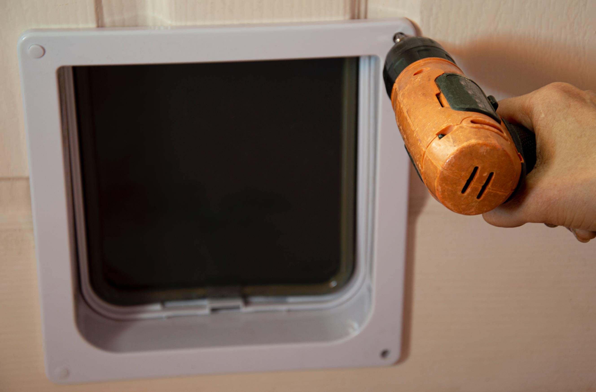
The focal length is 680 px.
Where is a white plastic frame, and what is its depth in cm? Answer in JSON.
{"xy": [247, 331], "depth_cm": 44.7}
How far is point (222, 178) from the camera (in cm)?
43.4
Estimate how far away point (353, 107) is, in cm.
42.4
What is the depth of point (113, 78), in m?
0.407
